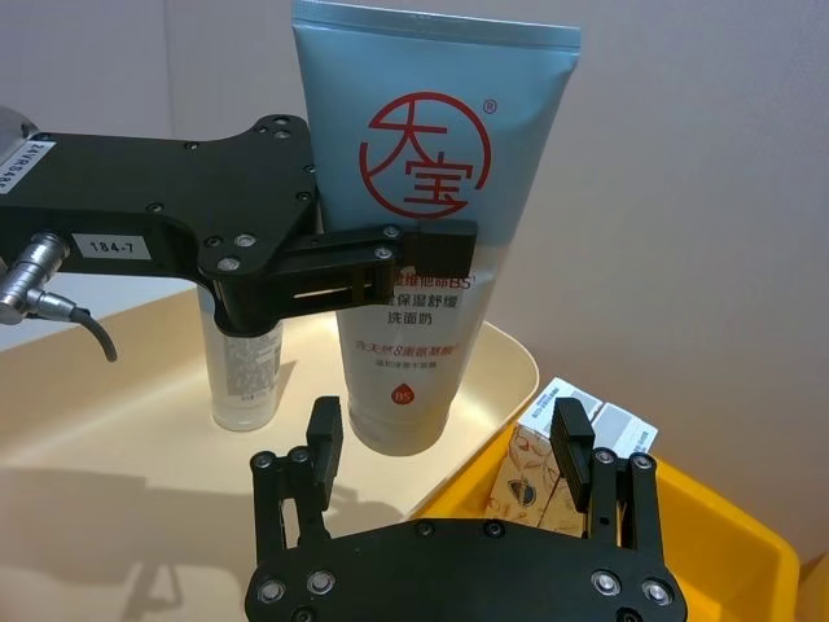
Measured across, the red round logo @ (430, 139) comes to 0.037 m.
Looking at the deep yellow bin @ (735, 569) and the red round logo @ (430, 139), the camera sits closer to the red round logo.
